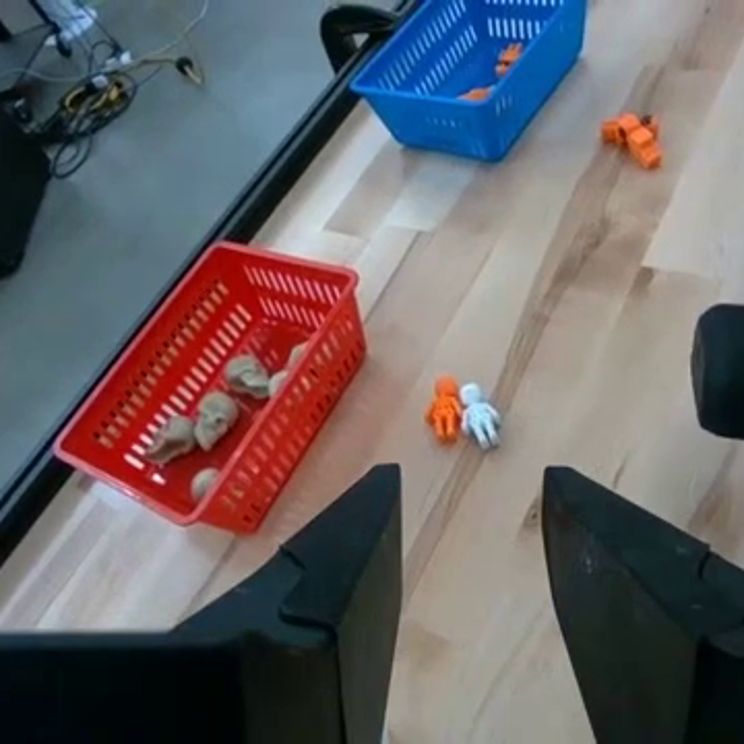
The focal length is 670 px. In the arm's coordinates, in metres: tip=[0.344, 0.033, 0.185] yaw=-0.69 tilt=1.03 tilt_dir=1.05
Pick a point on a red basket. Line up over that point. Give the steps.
Red basket: pixel (257, 300)
Going straight down, the gripper lands at: (577, 721)
Gap right in the picture: about -0.162 m
Gap up in the picture: about 0.244 m
Picture right, in the arm's axes = (cos(yaw), sin(yaw)) = (cos(-0.69), sin(-0.69)) = (0.771, -0.637)
Picture up, in the arm's axes = (-sin(yaw), cos(yaw)) = (0.637, 0.771)
Move = gap right * picture right + gap up * picture up = -0.162 * (0.771, -0.637) + 0.244 * (0.637, 0.771) = (0.031, 0.291) m
New position = tip + move = (0.344, 0.033) + (0.031, 0.291) = (0.375, 0.324) m
Distance to move = sqrt(0.031^2 + 0.291^2) = 0.293 m
Already lined up (within 0.02 m)? 0.293 >= 0.02, so no
